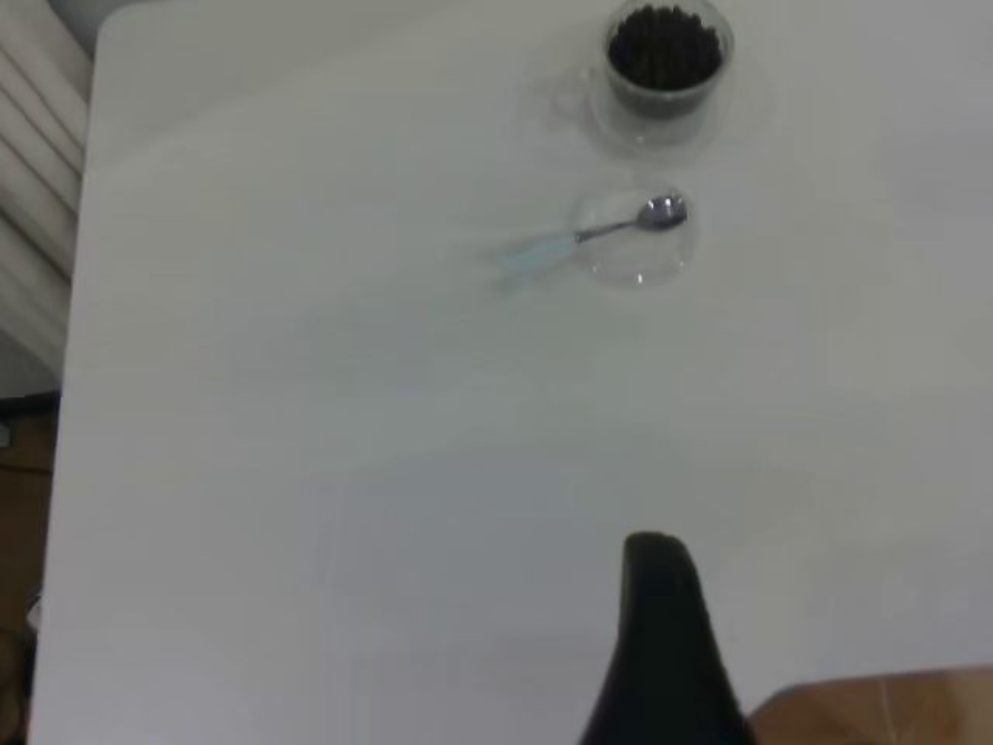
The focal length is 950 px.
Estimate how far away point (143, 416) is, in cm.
62.5
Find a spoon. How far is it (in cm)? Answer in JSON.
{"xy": [667, 210], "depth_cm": 65.0}
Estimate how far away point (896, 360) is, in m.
0.600
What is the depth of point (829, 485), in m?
0.574
